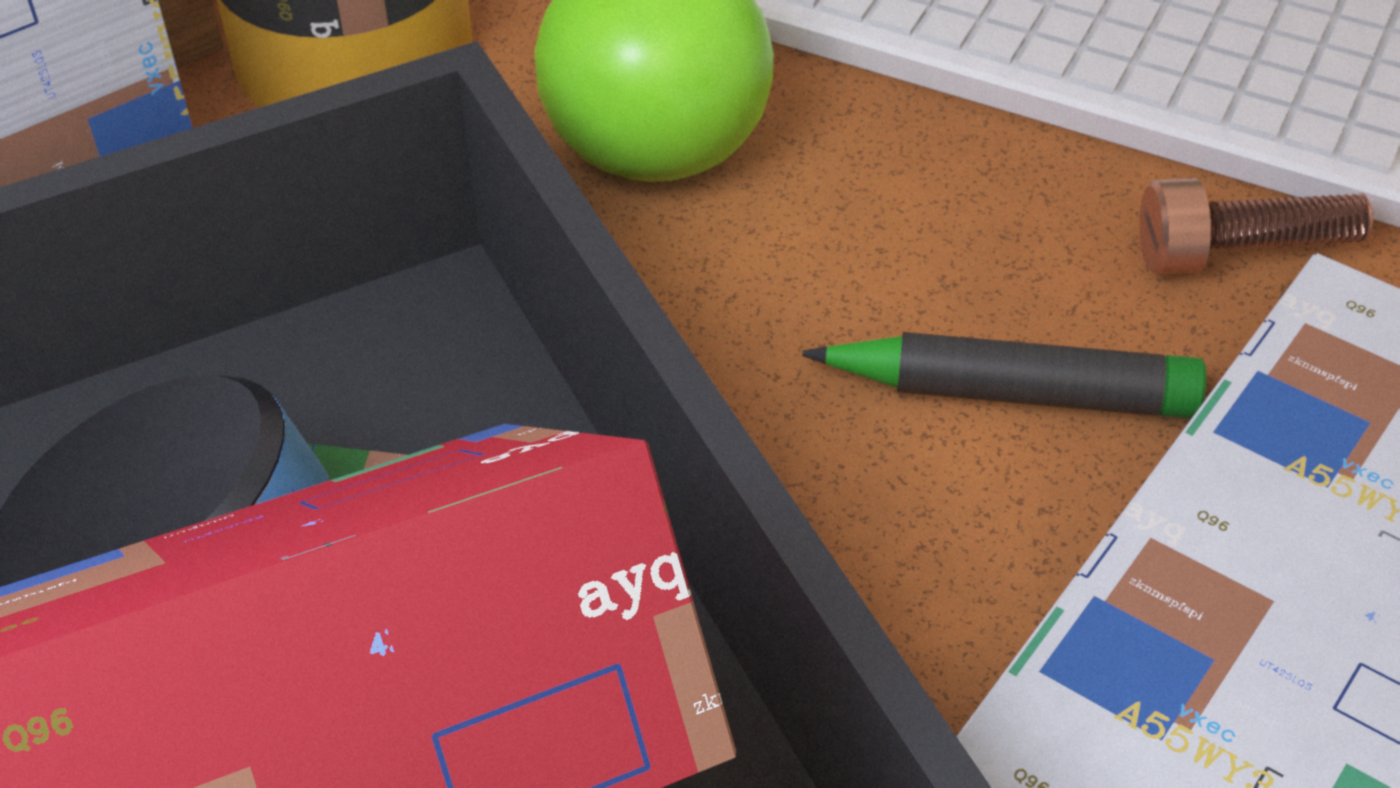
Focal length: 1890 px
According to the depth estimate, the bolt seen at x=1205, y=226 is 59.5 cm from the camera.
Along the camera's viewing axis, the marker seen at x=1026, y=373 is 56.6 cm out.
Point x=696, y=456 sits 48.3 cm from the camera.
